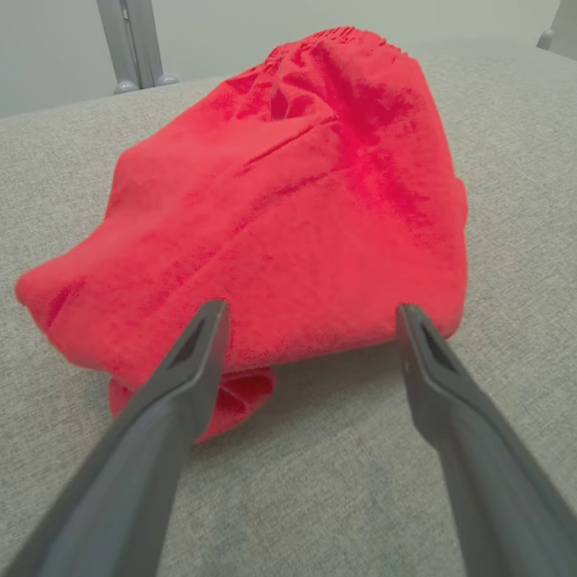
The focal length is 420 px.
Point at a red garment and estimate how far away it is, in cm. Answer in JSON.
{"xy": [285, 210], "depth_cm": 14.2}
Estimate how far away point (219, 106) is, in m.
0.212
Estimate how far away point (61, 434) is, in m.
0.146
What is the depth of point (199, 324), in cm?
9.4
